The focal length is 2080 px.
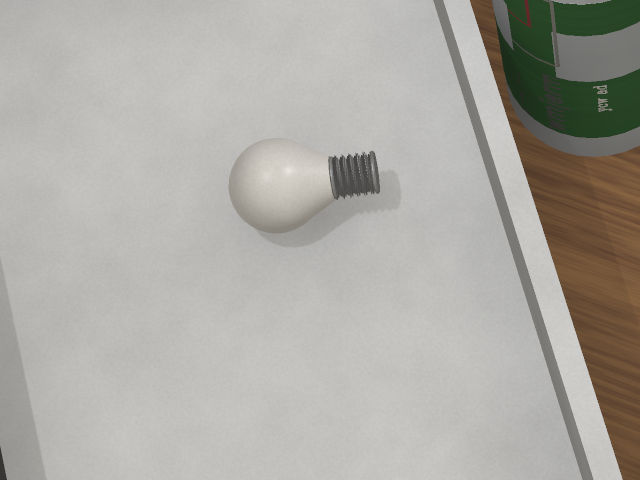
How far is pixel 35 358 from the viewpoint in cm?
65.2

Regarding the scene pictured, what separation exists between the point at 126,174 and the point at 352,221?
76 mm

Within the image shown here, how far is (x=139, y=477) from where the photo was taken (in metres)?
0.633

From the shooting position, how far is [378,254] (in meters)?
0.647

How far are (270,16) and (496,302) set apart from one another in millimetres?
125

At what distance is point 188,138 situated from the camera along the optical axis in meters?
0.671

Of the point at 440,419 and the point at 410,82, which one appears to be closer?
the point at 440,419

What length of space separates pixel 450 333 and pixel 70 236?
0.127 meters

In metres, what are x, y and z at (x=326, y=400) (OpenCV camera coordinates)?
(0.002, 0.049, 0.633)

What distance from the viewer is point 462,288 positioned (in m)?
0.639

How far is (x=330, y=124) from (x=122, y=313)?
3.53 inches

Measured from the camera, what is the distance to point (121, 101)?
2.229ft

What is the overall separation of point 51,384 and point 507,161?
16.9 cm

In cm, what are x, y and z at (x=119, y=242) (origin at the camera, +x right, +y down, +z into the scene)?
(-6.4, 0.1, 66.2)

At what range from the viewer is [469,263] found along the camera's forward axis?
0.641 metres

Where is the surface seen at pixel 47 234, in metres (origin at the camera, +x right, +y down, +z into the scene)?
(-0.088, -0.002, 0.667)

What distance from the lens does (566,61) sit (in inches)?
23.15

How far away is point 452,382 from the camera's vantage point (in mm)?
629
